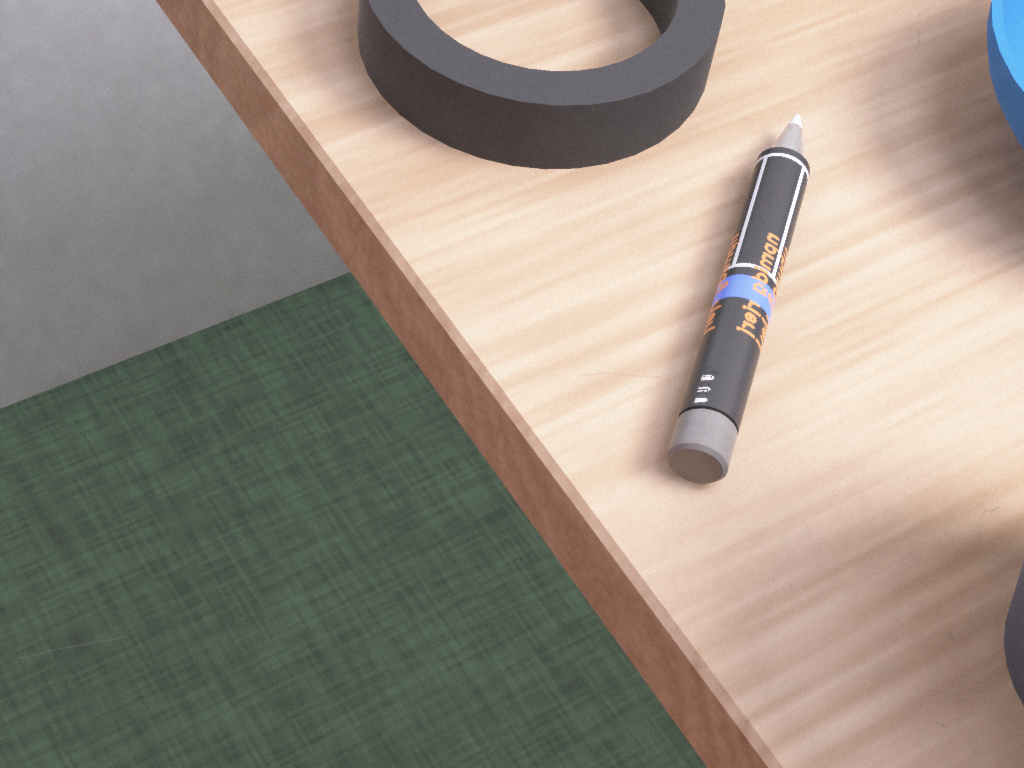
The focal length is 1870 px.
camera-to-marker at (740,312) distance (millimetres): 464
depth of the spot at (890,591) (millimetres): 437
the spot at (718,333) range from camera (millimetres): 461
